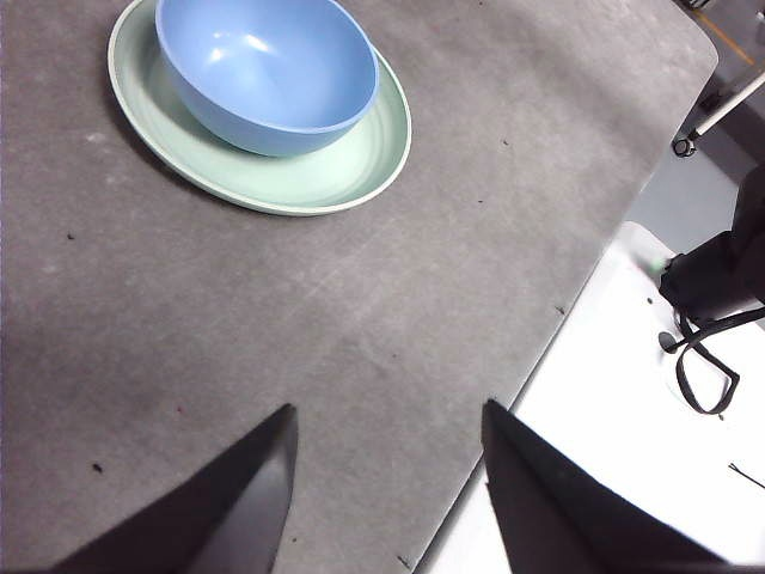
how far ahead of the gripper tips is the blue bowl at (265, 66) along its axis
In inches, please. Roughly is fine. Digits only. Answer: 13
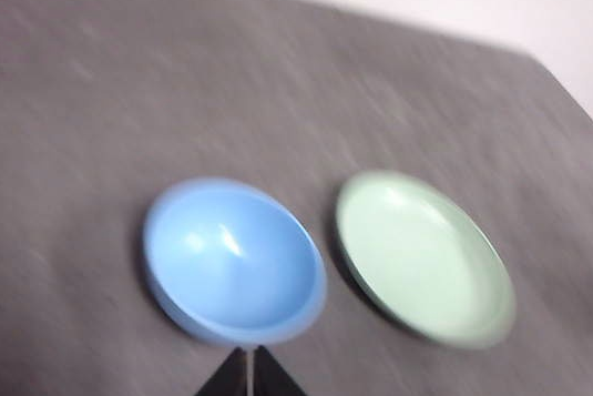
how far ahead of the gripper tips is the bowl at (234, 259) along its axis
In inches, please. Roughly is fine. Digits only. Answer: 11
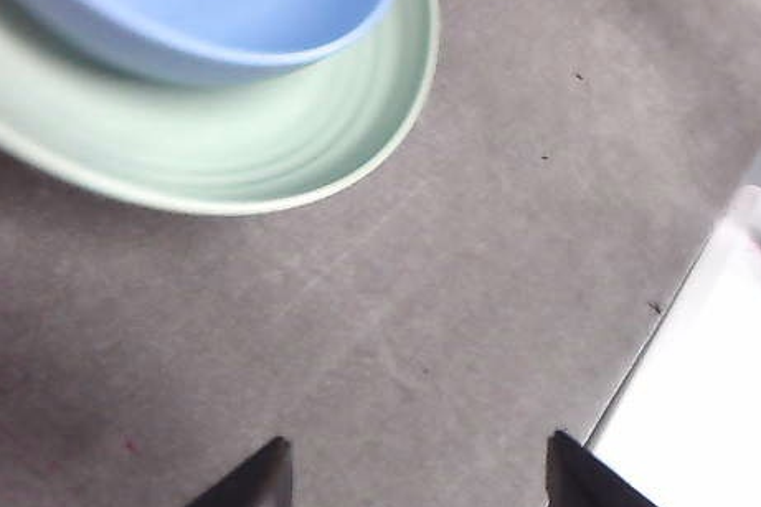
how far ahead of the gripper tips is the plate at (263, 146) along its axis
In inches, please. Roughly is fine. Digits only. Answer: 9
